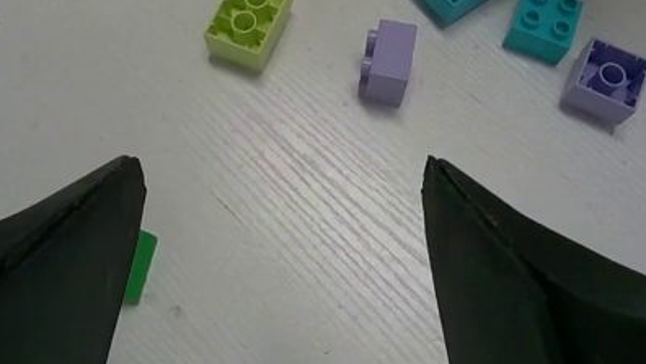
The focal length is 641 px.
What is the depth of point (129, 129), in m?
0.331
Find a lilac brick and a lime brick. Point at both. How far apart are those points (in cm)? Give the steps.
Lilac brick: at (389, 59), depth ≈ 31.2 cm
Lime brick: at (253, 17), depth ≈ 33.3 cm
Offset across the image ≈ 7.2 cm
Depth offset = 33.3 - 31.2 = 2.1 cm
Total distance = sqrt(offset across the image^2 + depth offset^2) = sqrt(7.2^2 + 2.1^2) = 7.5 cm
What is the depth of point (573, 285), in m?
0.078
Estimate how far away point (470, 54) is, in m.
0.349
